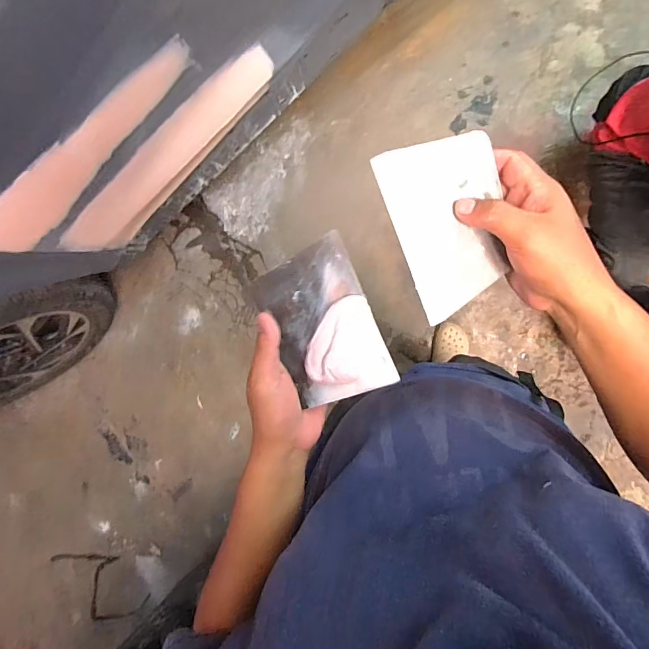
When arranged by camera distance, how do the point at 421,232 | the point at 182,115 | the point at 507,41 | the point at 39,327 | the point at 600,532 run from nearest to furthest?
the point at 600,532 → the point at 421,232 → the point at 182,115 → the point at 39,327 → the point at 507,41

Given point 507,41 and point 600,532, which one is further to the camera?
point 507,41

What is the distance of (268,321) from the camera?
1.162 ft

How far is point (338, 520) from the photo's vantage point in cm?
33.8

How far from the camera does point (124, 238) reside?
3.791ft

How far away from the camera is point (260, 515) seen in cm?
38.0

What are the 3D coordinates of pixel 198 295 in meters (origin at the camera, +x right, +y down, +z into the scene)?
(-0.484, -0.113, 1.575)

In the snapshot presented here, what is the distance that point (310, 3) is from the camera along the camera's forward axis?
885 millimetres

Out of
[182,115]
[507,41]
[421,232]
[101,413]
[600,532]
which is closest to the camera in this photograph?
[600,532]

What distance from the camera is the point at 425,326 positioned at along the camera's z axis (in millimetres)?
1462

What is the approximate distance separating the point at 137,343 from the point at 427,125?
1320mm

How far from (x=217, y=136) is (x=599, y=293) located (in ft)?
3.291

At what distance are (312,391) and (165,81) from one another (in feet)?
2.349

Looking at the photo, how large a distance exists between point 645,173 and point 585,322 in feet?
2.796

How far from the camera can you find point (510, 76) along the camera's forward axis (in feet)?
4.489

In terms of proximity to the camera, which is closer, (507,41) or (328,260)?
(328,260)

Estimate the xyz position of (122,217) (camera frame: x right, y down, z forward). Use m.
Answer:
(-0.528, -0.280, 1.068)

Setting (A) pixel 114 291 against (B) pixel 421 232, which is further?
(A) pixel 114 291

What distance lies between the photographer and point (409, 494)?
1.101ft

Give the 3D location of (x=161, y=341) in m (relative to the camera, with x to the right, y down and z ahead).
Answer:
(-0.626, 0.067, 1.571)

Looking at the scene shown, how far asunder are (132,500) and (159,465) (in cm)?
20.7

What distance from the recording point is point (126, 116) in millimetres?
767

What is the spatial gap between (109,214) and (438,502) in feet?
3.477
